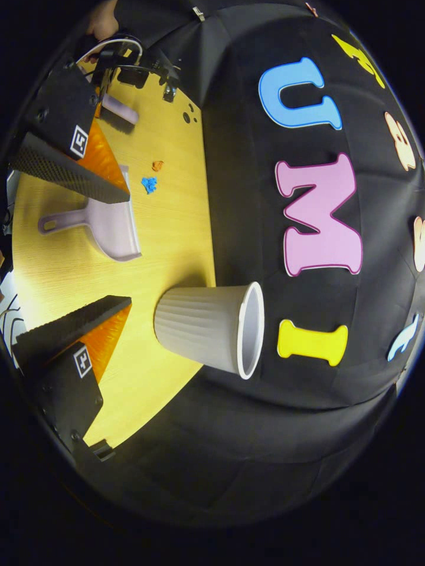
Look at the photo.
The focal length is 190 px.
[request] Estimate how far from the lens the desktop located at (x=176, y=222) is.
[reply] 516 mm
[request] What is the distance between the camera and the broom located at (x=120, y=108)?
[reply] 205 mm
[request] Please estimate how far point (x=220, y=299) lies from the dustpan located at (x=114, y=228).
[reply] 281 mm
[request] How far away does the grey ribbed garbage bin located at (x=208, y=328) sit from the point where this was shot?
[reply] 361 mm
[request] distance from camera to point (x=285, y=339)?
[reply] 607 mm
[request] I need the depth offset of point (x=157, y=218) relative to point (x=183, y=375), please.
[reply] -131 mm
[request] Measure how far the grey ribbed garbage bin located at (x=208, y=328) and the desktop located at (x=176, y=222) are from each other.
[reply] 324 mm
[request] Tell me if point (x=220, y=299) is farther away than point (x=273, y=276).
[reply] no
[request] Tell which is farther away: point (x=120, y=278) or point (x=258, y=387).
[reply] point (x=258, y=387)
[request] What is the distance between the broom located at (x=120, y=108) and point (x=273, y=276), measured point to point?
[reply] 663 mm
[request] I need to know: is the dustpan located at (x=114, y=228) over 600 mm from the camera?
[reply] no
